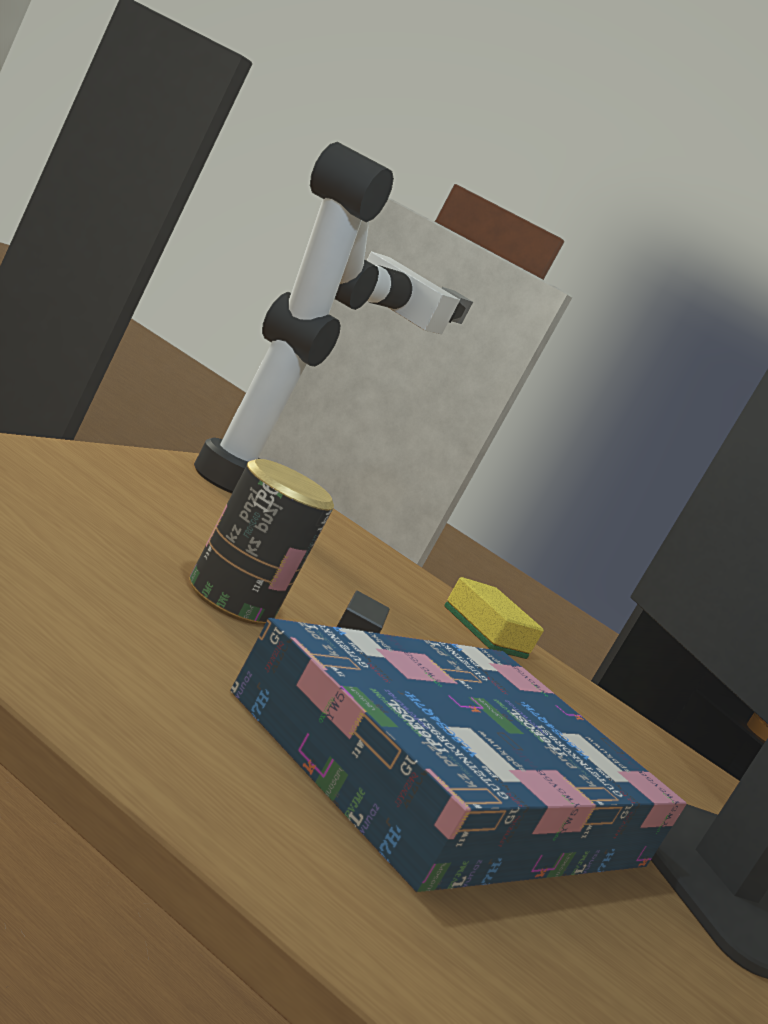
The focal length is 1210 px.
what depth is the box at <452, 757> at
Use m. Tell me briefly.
The depth is 0.723 m.

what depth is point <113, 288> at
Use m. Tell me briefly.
The depth is 2.988 m.

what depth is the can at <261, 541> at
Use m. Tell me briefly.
The depth is 0.904 m.

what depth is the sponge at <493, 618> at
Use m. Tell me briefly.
The depth is 1.197 m.

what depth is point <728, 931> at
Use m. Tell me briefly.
The depth is 0.820 m.

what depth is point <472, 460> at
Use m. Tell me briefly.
The depth is 3.065 m.

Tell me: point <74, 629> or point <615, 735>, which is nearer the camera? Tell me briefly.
Point <74, 629> is nearer.

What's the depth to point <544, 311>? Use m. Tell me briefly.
Roughly 2.989 m.

